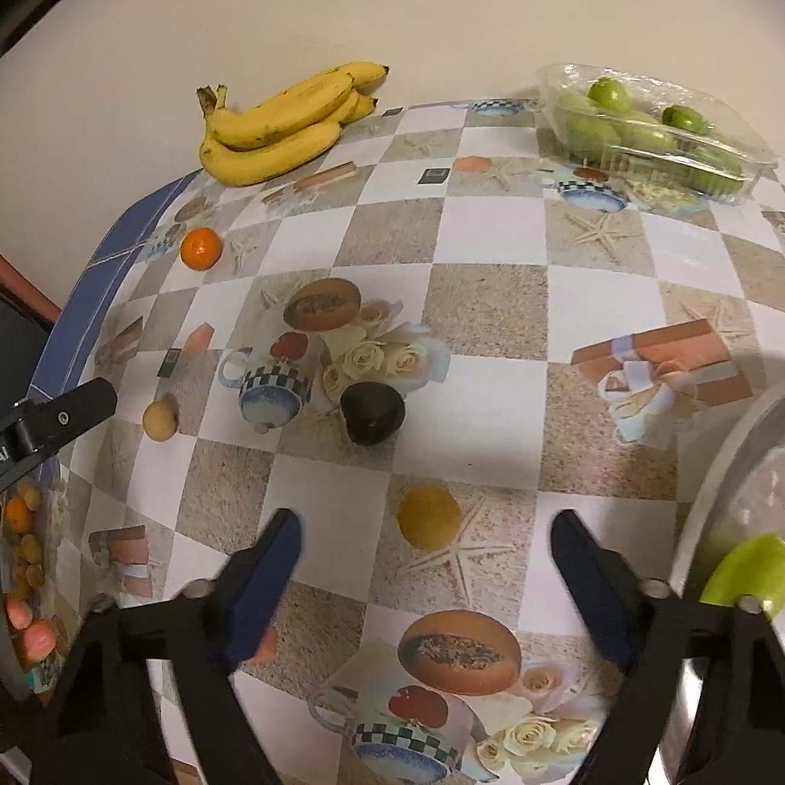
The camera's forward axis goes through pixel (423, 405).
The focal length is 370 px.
If the camera's axes are x right, y down, z forward, what are the coordinates of the mandarin relative to the camera, in centimeters? (-17.9, -13.5, 23.8)
